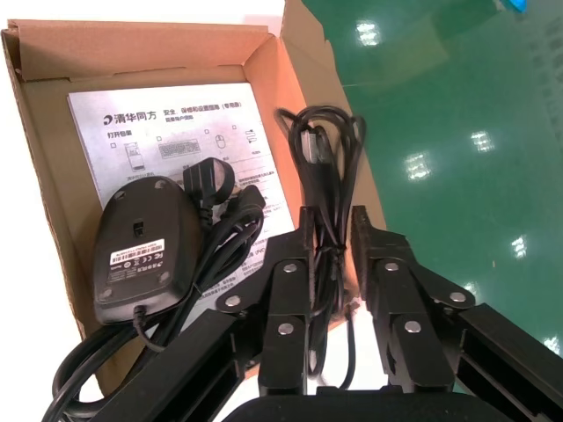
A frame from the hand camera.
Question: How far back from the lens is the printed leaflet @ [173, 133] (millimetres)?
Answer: It's roughly 277 mm from the lens.

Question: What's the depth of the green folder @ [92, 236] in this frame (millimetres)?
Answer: The camera can't see the green folder from here.

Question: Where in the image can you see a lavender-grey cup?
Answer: This photo doesn't show any lavender-grey cup.

